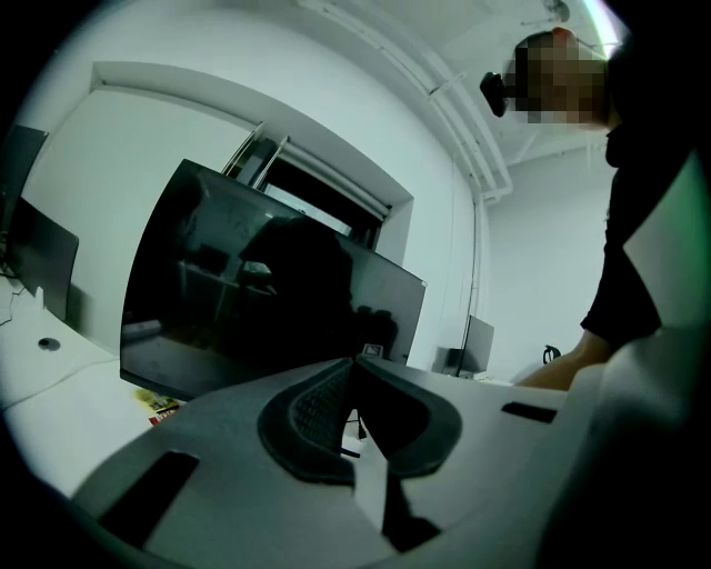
Can you estimate how far the spot at pixel (347,128) is from the monitor @ (257,299)?
~84.7 centimeters.
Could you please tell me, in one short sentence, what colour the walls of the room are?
The walls are white.
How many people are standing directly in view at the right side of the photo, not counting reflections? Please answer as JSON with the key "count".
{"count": 1}
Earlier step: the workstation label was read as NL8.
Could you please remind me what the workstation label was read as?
It was NL8.
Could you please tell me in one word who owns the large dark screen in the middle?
Unknown
